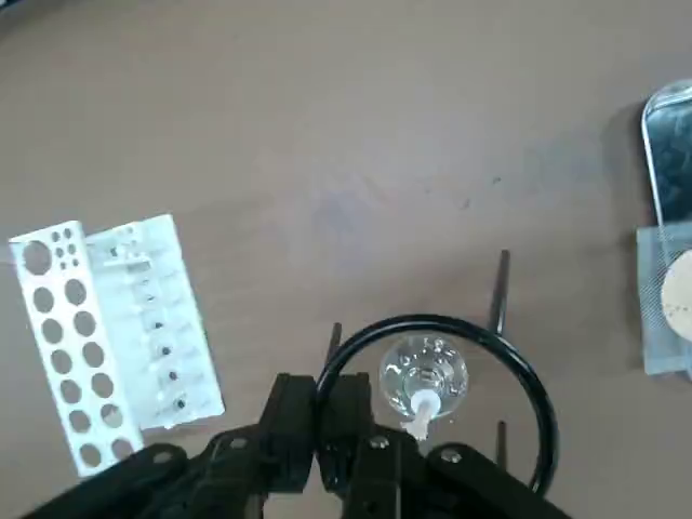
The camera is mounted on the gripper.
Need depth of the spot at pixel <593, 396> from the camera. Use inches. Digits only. 15.4
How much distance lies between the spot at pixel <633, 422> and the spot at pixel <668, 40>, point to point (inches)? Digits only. 13.4
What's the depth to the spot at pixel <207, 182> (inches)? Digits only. 16.8
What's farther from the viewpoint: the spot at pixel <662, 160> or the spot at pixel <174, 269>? spot at pixel <174, 269>
